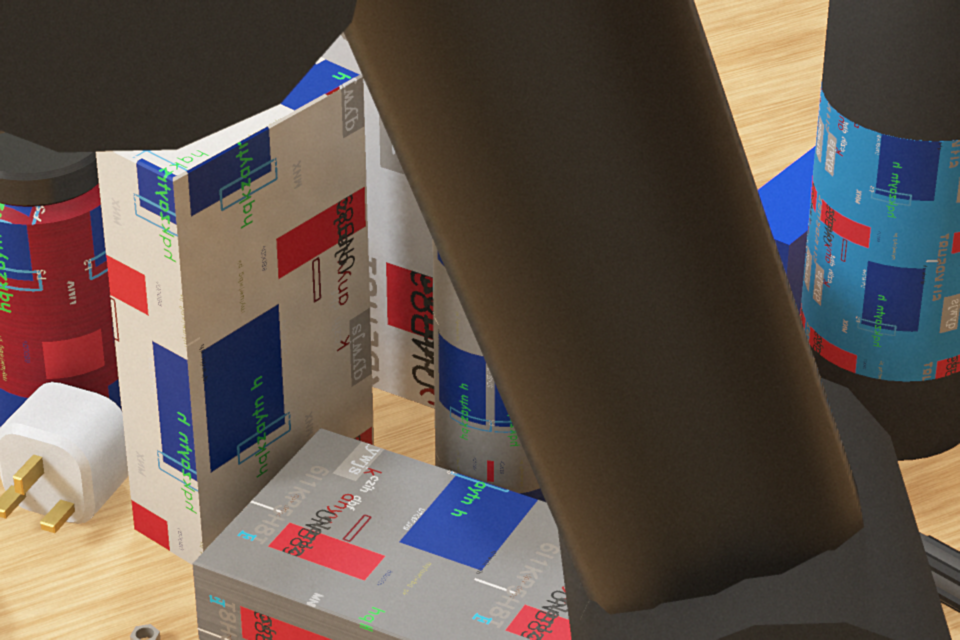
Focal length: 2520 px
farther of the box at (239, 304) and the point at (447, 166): the box at (239, 304)
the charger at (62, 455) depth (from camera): 96.0cm
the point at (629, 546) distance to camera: 64.1cm
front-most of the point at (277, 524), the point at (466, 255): the point at (466, 255)
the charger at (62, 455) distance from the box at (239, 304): 10.4cm
